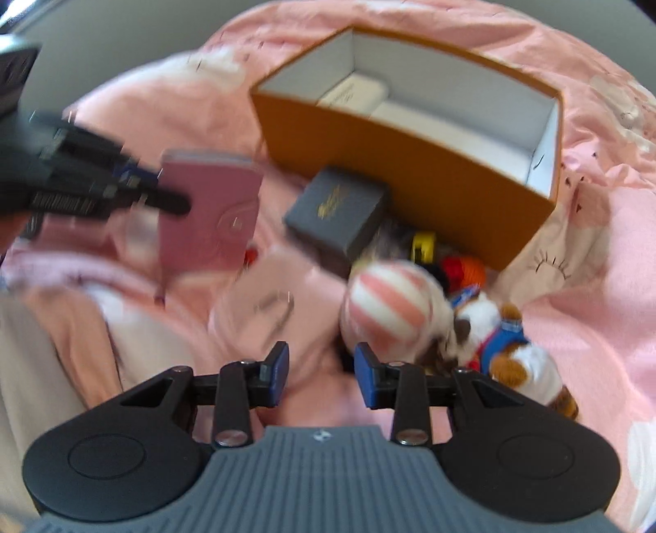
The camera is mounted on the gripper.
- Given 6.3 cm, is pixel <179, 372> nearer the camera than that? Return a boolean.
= false
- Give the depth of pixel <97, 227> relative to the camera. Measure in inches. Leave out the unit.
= 8.5
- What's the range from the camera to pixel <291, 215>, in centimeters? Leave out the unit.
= 27.6
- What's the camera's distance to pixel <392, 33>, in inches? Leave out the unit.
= 11.9
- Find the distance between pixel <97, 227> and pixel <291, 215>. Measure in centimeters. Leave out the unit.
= 18.1
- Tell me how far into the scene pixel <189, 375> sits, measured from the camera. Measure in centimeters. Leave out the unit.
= 8.1
